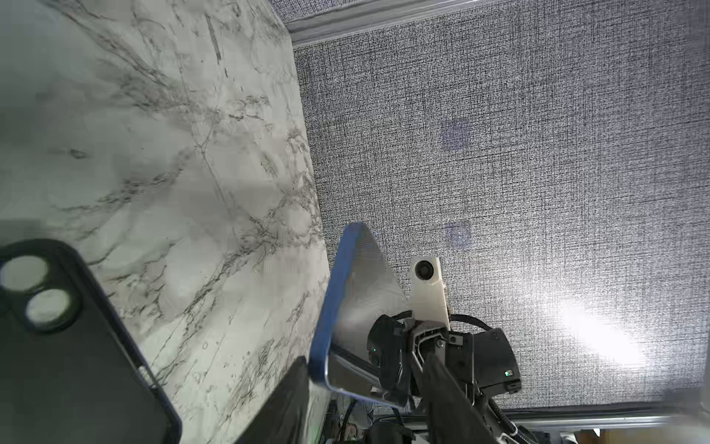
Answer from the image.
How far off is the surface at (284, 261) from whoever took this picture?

approximately 37.8 cm

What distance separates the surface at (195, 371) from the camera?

approximately 20.1 cm

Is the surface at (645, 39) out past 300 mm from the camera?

yes

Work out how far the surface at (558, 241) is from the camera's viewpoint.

approximately 62.4 cm

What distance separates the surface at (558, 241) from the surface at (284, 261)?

approximately 65.7 cm

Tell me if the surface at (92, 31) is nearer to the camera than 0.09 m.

no

